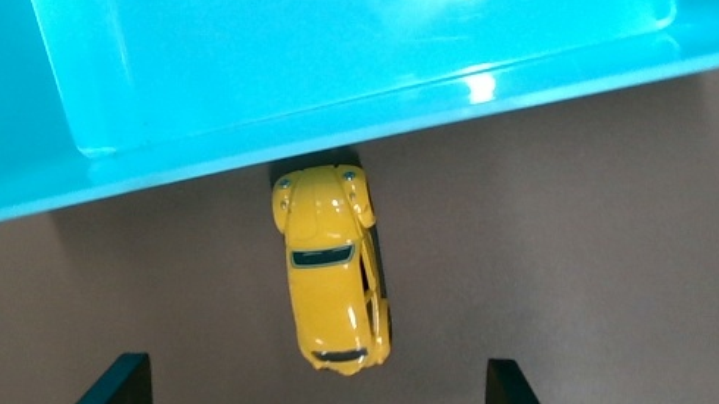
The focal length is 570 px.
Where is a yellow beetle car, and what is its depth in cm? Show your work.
Position in the image: (323, 212)
Edges: (315, 168), (354, 371)
Size in the image = √((354 − 315)² + (371 − 168)²) = 207 px
True size ≈ 10.3 cm
Depth = focal length × true size ÷ size in the image = 570 × 10.3 ÷ 207 = 28.4 cm
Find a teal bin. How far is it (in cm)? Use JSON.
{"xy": [131, 3], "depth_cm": 28.1}
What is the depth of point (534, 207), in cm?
27.8
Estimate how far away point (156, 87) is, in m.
0.288
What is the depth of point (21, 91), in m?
0.270
